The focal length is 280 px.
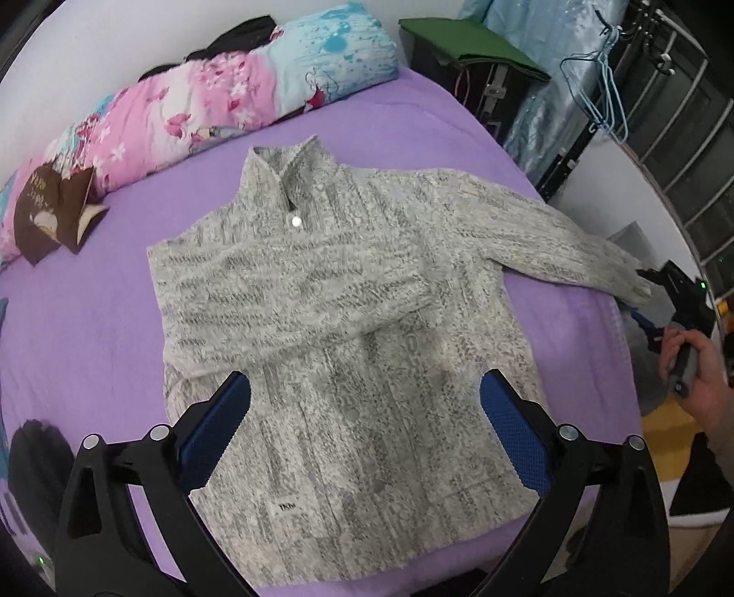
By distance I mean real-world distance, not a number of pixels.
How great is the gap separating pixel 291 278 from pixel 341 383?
0.178 m

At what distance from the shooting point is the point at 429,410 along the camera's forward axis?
0.371 meters

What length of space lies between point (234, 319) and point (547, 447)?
1.340 ft

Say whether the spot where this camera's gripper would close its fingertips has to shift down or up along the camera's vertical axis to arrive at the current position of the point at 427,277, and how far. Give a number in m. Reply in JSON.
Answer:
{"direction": "up", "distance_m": 0.072}

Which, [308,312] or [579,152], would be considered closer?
[308,312]

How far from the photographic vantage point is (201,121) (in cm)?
51.6

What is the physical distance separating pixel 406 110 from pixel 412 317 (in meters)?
0.529

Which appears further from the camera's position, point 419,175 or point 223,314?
point 419,175

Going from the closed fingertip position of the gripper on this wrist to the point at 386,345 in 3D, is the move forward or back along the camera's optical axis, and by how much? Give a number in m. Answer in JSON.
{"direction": "forward", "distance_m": 0.271}

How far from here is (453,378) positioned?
38.4cm

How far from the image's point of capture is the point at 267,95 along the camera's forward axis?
552mm

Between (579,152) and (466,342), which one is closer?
(466,342)

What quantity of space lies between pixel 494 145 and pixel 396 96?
11.44 inches

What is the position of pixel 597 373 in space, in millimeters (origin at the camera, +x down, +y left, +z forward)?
(121, -395, 344)

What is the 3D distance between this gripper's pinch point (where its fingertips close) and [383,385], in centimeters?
26.5

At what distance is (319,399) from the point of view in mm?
369

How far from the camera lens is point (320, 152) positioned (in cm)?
48.5

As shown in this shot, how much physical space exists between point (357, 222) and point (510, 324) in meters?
0.294

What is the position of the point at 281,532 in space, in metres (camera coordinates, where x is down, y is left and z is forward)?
(0.322, 0.112, 0.287)

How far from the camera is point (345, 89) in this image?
0.603 metres

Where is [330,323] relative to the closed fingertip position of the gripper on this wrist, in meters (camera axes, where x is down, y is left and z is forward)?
(-0.005, 0.044, 0.259)

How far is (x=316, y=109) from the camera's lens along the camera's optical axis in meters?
0.624

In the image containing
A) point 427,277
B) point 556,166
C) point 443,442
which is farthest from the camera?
point 556,166

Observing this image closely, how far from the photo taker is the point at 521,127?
75.5 cm

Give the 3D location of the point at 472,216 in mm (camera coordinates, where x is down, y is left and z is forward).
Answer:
(-141, -184, 437)

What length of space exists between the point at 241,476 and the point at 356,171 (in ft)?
1.815

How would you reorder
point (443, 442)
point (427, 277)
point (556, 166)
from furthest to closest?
point (556, 166) → point (427, 277) → point (443, 442)
